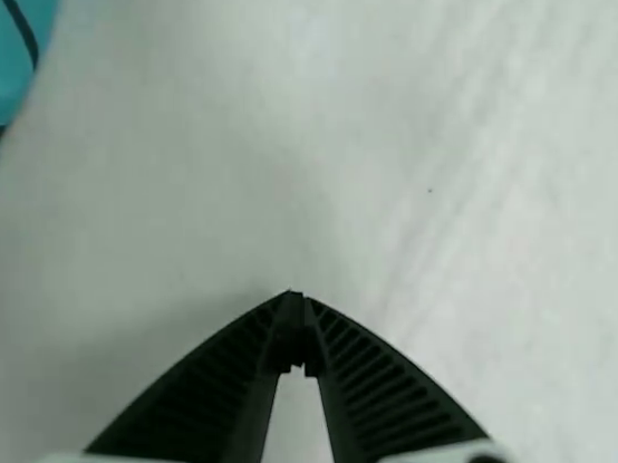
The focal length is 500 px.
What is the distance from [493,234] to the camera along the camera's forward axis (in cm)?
12.6

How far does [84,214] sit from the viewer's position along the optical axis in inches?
5.64

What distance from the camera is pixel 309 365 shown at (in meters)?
0.114

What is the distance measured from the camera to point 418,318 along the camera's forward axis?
13.0 cm

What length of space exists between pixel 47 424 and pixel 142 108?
3.79 inches

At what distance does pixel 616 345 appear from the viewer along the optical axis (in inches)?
4.84

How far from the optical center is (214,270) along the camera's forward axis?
138 mm

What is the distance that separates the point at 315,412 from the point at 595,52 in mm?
116

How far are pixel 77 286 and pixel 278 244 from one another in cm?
5.9

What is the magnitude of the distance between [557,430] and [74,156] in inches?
5.80

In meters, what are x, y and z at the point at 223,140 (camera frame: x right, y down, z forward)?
(-0.023, -0.024, 0.135)

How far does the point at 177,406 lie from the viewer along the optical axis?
0.089 meters

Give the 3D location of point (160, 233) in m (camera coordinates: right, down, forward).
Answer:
(-0.041, 0.001, 0.140)

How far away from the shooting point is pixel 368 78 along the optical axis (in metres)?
0.128

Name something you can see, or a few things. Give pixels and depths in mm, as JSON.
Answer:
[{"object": "teal shirt", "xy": [5, 47], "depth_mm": 125}]
